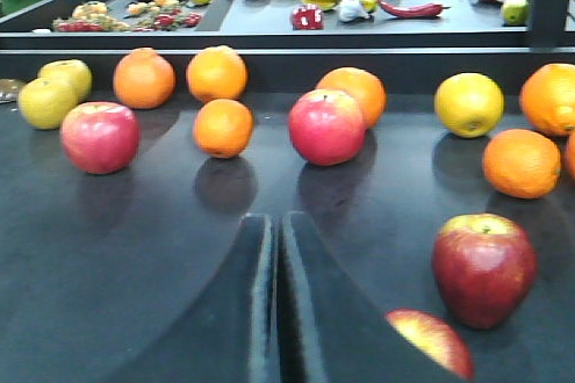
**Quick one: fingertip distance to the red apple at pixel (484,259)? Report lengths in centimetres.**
Distance is 35.2 cm.

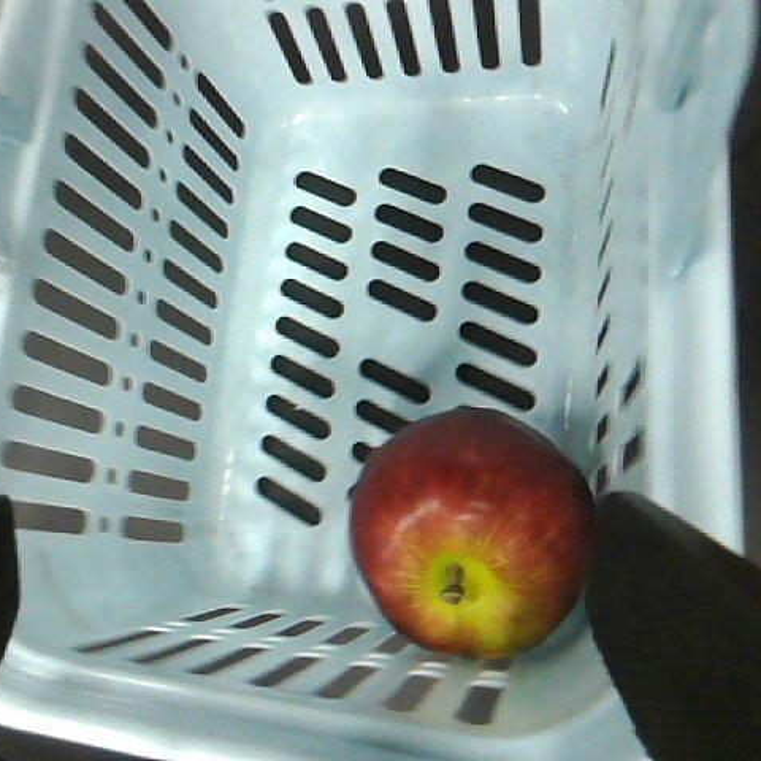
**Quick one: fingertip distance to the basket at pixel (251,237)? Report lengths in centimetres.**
Distance is 26.1 cm.

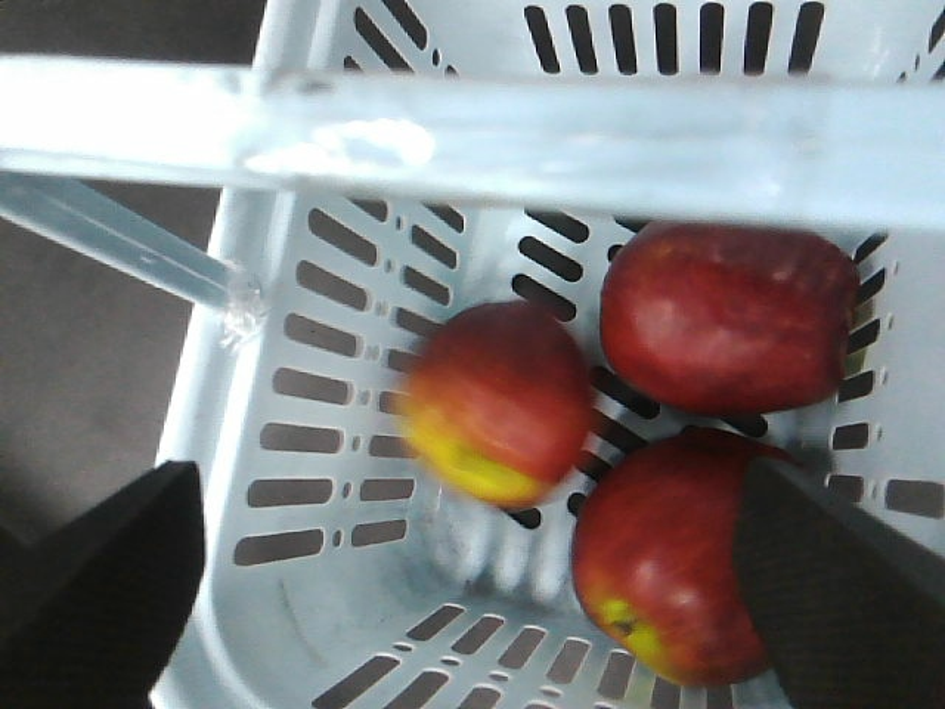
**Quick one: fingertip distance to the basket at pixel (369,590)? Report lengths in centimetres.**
Distance is 16.5 cm.

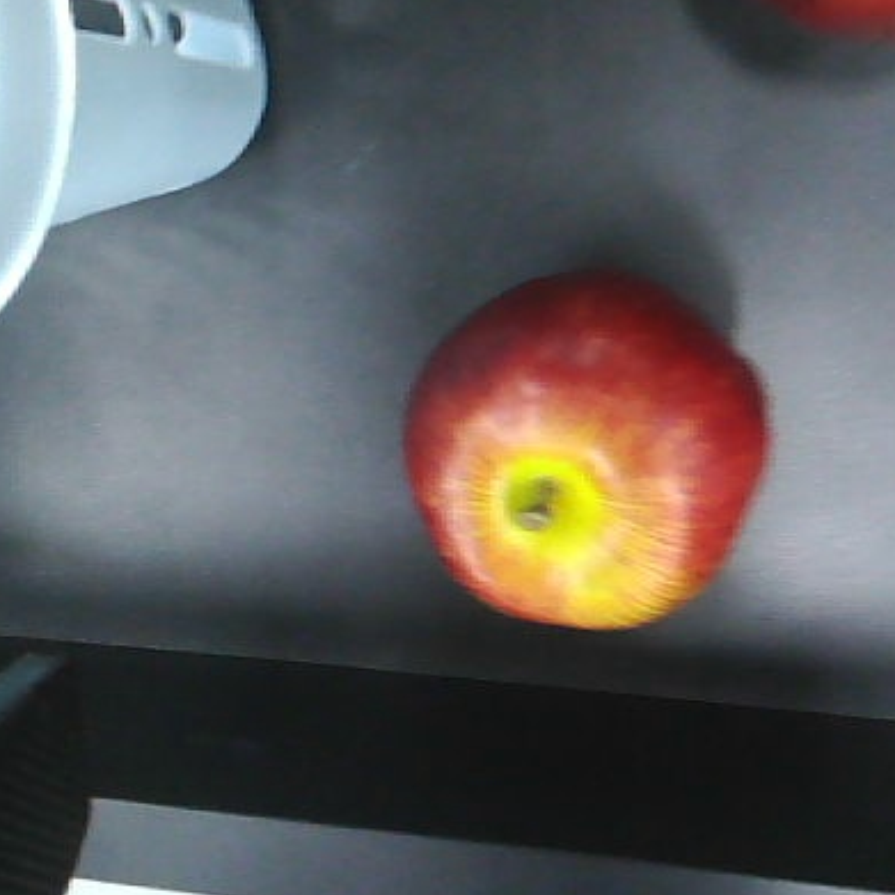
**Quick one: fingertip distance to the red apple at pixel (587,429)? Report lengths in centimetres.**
Distance is 9.6 cm.

